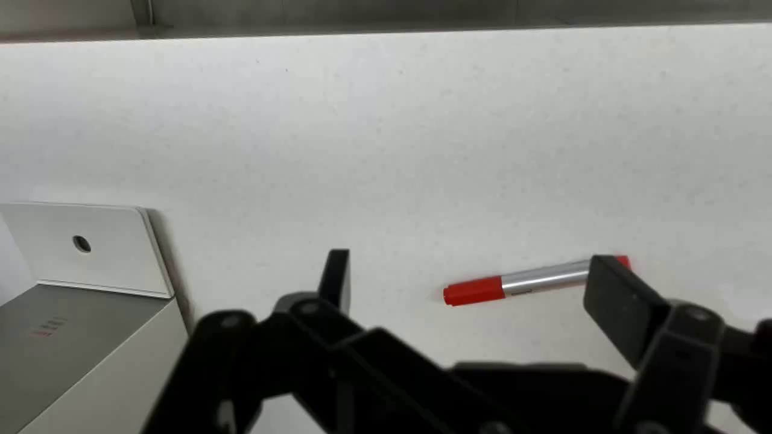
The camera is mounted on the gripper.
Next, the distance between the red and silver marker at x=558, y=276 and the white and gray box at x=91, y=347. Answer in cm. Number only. 40.3
